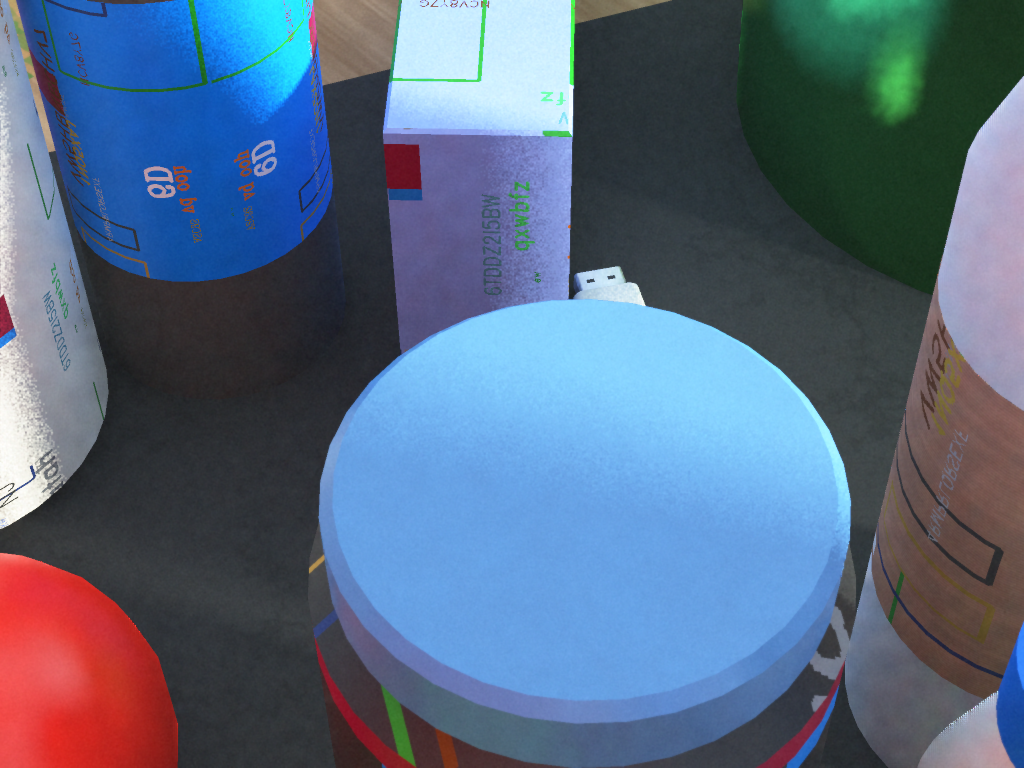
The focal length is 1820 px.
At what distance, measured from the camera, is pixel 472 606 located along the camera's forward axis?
0.760ft

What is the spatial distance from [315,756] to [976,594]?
0.138m

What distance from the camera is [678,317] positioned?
0.868 ft

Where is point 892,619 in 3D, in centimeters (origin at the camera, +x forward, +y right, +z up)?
(33.8, 7.1, -4.4)

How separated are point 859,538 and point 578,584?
0.182 m

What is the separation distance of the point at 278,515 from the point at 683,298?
116 mm

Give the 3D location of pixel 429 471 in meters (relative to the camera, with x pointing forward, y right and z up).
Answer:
(0.246, -0.011, -0.012)

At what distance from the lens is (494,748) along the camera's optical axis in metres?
0.232

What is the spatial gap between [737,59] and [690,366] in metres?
0.271

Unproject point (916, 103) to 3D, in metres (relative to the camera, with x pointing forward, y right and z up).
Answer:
(0.412, 0.092, 0.064)

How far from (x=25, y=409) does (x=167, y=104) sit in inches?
2.86

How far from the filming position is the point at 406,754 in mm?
240

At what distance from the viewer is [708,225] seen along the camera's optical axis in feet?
1.533

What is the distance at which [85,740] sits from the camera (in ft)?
1.003

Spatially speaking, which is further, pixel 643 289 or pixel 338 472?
pixel 643 289

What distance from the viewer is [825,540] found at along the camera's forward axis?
0.781ft

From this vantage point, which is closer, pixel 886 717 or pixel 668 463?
pixel 668 463

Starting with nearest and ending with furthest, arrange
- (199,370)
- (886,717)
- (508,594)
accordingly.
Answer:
(508,594), (886,717), (199,370)

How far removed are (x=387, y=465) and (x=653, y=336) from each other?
0.044 metres

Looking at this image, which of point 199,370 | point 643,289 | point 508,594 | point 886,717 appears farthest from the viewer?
point 643,289

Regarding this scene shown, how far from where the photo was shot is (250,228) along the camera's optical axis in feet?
1.290

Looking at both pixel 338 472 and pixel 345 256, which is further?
pixel 345 256

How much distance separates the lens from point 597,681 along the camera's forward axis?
22.4cm
